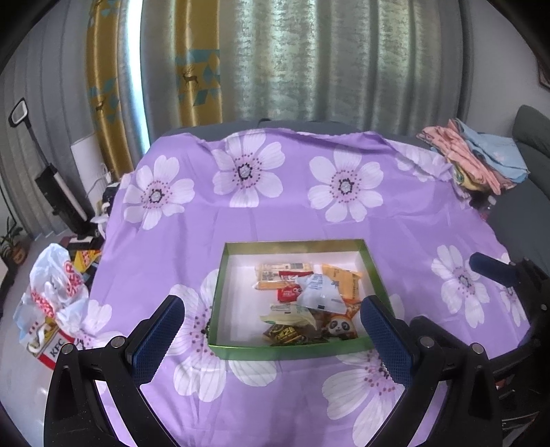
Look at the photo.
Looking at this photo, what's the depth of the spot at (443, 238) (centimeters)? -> 48.2 centimeters
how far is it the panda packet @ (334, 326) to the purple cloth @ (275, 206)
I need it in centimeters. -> 39.9 centimeters
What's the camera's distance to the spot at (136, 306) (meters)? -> 0.335 meters
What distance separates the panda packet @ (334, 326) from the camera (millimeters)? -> 275 millimeters
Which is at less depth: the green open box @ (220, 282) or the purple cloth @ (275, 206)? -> the green open box
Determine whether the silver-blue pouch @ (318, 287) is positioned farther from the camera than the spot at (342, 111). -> no
